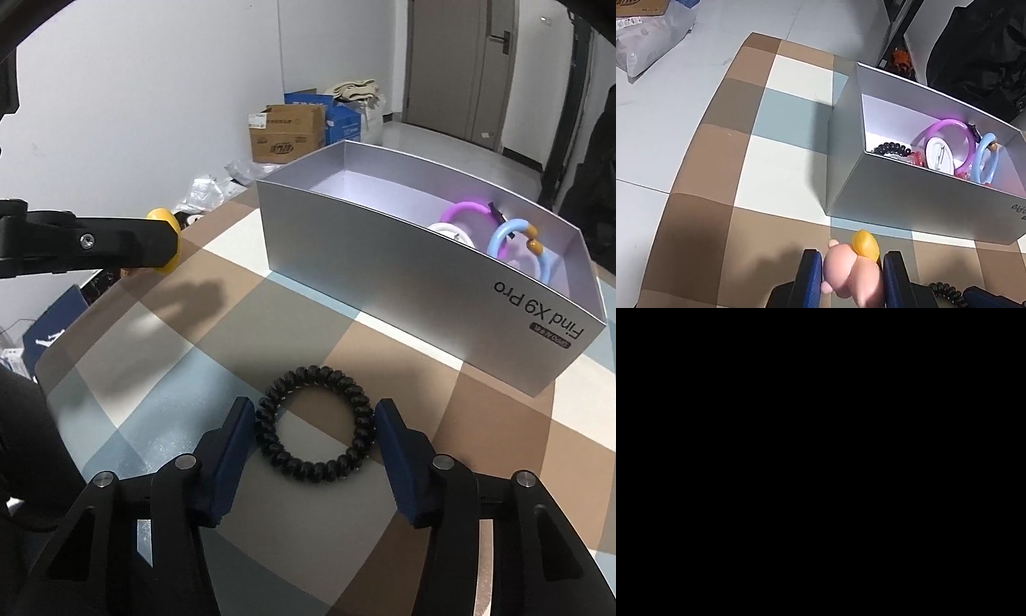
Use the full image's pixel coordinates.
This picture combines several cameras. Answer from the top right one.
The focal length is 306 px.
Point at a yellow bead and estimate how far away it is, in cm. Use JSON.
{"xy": [865, 243], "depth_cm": 11.5}
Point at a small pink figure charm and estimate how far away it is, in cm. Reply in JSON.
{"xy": [854, 277], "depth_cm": 10.9}
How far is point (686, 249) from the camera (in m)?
0.150
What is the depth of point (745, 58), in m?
0.269
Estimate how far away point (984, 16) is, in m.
0.512
